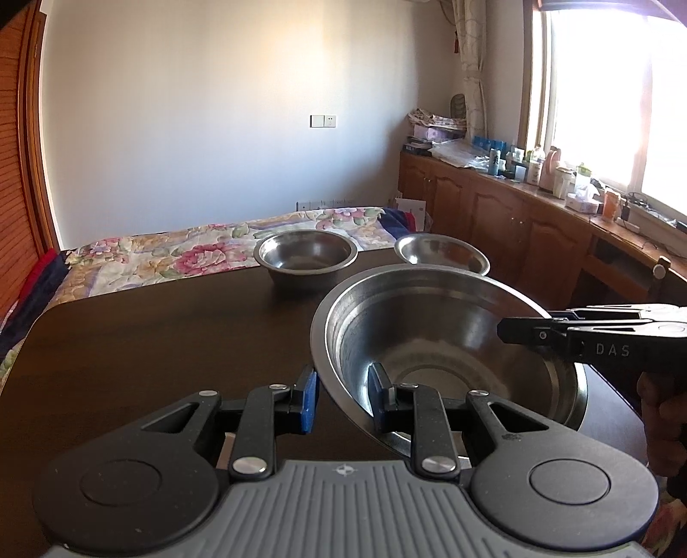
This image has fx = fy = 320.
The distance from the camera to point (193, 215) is 185.5 cm.
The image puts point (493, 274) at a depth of 152.3 cm.
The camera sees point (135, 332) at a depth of 30.5 cm.
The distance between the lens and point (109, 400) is 22.5 cm.
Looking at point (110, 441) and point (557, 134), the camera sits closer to point (110, 441).
